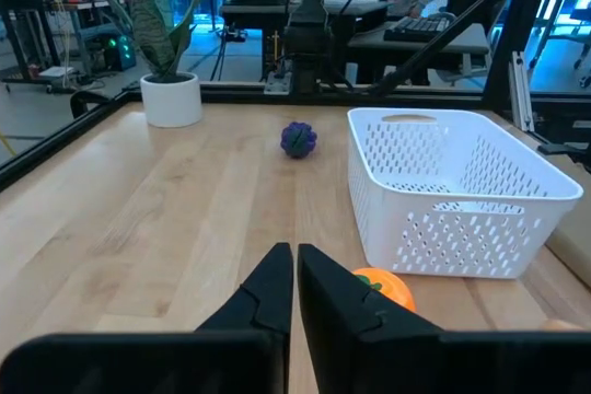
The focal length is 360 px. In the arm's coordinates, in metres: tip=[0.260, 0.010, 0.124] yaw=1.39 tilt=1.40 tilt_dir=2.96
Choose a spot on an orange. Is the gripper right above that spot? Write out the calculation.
Orange: pixel (389, 284)
Going straight down, the gripper lands: below the image
Error right in the image: about 0.070 m
Error up in the image: about 0.089 m
Image right, in the arm's axes = (cos(yaw), sin(yaw)) = (cos(1.39), sin(1.39)) = (0.180, 0.984)
Image up, in the arm's axes = (-sin(yaw), cos(yaw)) = (-0.984, 0.180)
Move = error right * image right + error up * image up = 0.070 * (0.180, 0.984) + 0.089 * (-0.984, 0.180) = (-0.075, 0.085) m
Target = tip + move = (0.260, 0.010) + (-0.075, 0.085) = (0.185, 0.095) m
Length of the move = sqrt((-0.075)^2 + 0.085^2) = 0.113 m
Lined up (within 0.02 m)? 0.113 >= 0.02, so no
